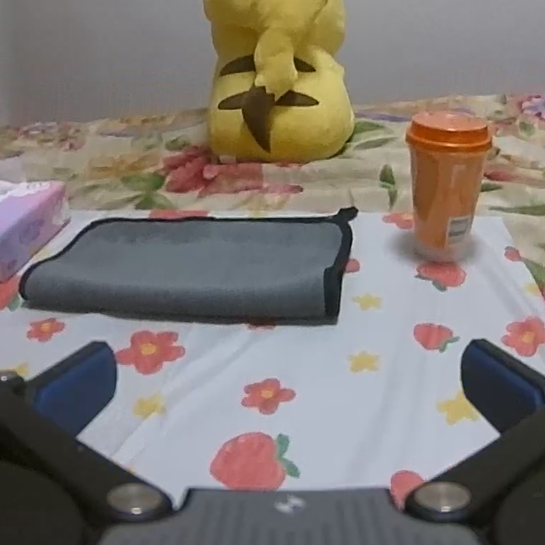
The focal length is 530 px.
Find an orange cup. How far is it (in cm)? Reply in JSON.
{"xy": [448, 145], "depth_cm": 44.4}
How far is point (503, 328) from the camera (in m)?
0.398
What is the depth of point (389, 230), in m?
0.572
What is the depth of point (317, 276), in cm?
43.0
